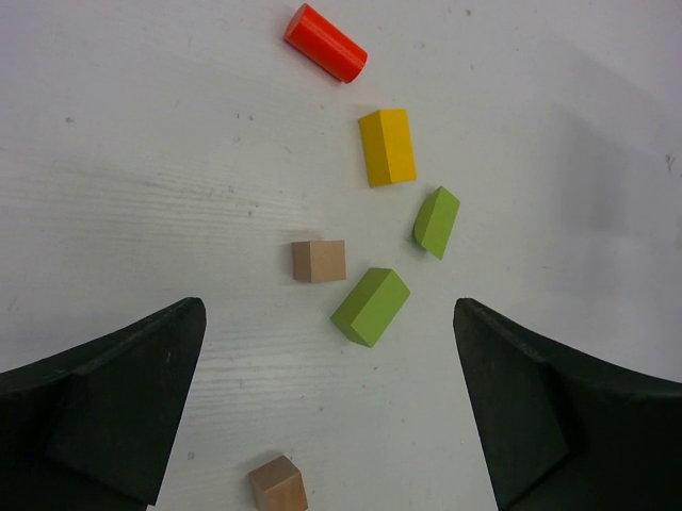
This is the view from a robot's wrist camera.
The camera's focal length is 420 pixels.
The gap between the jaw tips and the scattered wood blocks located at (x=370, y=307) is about 12.6 cm.
